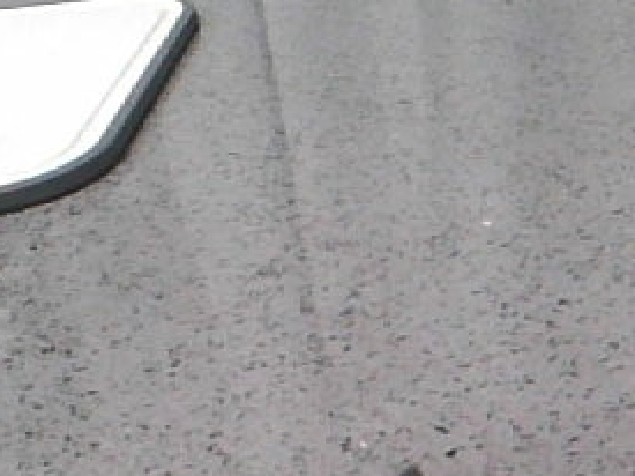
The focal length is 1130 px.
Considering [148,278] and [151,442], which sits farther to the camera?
[148,278]

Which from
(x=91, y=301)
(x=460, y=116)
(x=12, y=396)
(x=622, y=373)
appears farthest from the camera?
(x=460, y=116)

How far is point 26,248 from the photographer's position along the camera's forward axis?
365 mm

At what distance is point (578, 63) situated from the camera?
1.478ft

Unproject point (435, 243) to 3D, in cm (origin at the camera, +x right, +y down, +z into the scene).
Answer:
(3.4, 0.2, 33.1)

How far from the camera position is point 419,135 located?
0.41m

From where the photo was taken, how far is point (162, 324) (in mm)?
310

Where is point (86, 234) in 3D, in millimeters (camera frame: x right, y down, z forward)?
(-74, -1, 370)

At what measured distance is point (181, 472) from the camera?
25.1 centimetres

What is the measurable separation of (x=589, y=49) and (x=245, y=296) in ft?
0.71

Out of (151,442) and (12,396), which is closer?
(151,442)

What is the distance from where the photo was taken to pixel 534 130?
1.302 ft

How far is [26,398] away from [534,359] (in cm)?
12.7

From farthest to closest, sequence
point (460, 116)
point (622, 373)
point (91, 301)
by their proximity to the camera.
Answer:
point (460, 116) → point (91, 301) → point (622, 373)

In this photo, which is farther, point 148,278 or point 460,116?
point 460,116

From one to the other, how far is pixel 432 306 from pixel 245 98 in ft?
0.63

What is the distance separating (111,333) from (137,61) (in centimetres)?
22.1

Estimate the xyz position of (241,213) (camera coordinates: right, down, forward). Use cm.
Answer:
(-2.4, -0.8, 36.7)

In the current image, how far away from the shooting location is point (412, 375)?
27.2cm

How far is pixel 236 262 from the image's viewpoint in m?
0.34

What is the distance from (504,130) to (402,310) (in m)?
0.12

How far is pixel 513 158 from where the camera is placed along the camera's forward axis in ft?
1.24

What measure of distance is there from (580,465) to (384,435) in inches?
1.74
